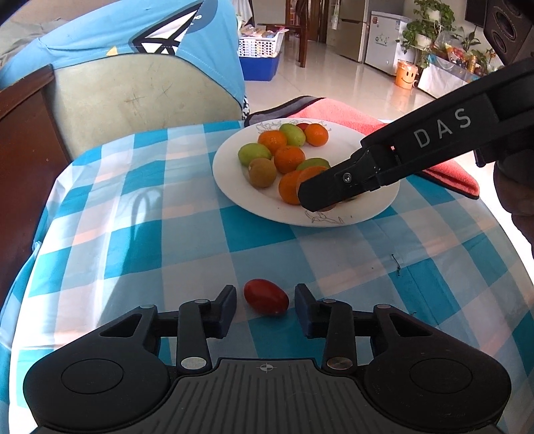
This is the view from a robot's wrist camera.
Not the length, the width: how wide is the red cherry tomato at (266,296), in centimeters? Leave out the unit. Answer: 2.2
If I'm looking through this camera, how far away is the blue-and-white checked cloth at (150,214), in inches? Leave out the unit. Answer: 8.9
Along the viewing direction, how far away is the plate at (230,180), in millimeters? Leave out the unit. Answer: 239
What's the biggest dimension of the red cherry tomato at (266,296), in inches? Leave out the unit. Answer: 1.3
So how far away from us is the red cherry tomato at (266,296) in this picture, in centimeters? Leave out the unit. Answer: 15.4
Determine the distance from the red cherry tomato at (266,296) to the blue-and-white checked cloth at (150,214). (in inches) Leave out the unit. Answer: 5.8
